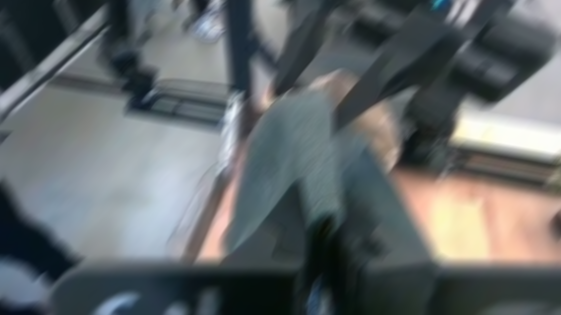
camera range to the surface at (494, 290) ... 1.4 inches
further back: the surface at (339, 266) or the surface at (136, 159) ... The surface at (136, 159)
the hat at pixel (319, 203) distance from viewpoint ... 3.3 inches
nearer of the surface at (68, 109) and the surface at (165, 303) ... The surface at (165, 303)
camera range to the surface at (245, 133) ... 26.4 inches
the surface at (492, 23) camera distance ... 6.2 inches
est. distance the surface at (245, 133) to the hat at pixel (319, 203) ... 23.5 inches
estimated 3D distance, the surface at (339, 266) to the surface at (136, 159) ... 72.4 inches
